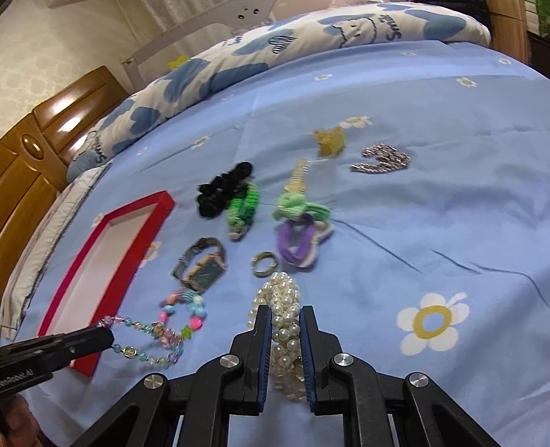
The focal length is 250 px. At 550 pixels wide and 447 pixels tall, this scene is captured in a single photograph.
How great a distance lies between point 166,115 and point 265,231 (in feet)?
2.859

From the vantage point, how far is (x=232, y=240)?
25.4 cm

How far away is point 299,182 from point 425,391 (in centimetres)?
24.2

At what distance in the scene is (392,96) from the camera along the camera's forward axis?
1.197 ft

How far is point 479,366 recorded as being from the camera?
8.4 centimetres

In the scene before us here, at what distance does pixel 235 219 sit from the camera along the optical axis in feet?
0.828

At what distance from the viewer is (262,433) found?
0.360ft

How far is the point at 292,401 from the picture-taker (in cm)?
12.1

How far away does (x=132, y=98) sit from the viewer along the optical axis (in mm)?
931

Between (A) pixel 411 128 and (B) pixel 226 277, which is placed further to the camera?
(A) pixel 411 128

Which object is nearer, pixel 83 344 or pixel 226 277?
pixel 83 344

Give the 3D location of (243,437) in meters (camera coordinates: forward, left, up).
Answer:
(0.110, 0.021, -0.130)

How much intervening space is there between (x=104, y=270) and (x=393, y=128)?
1.571 feet

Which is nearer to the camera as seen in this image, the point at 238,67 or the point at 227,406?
the point at 227,406

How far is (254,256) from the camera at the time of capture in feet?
0.742

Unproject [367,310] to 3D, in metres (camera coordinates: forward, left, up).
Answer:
(0.149, -0.061, -0.057)

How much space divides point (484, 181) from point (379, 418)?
0.234 m

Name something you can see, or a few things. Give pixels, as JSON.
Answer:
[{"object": "strand", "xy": [144, 341]}, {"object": "pearl bracelet", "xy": [284, 315]}]
